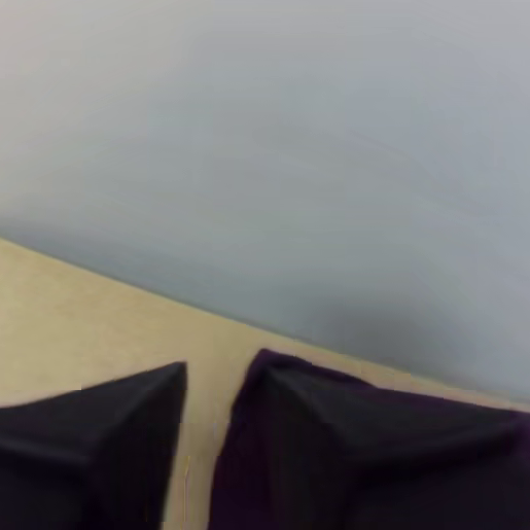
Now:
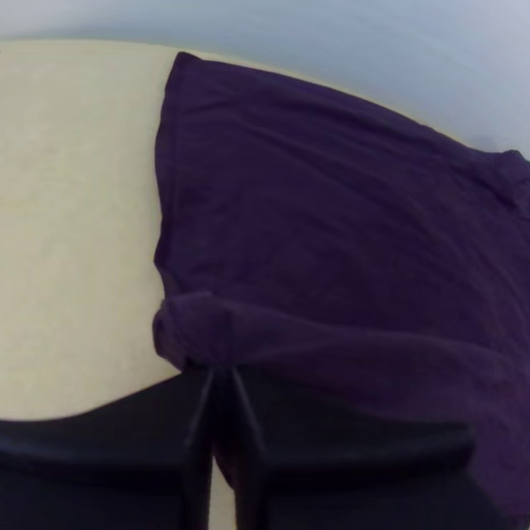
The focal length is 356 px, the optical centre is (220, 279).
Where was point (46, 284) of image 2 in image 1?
out of view
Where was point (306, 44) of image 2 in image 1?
[458, 320]
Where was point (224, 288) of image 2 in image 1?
out of view
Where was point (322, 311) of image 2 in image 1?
out of view
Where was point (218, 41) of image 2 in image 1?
[316, 306]
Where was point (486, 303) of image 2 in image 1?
out of view
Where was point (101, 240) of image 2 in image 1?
out of view
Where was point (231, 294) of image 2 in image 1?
out of view
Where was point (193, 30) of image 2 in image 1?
[274, 281]
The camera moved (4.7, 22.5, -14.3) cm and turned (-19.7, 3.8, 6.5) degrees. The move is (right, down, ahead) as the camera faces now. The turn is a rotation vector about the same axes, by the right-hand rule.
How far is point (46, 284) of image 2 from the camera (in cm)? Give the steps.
Match in image 1: out of view, so can't triangulate
Estimated depth ~ 23.5 cm
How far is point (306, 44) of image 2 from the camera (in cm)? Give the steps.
Match in image 1: (458, 320)
Lens distortion: too large to triangulate
Estimated depth ~ 35.9 cm
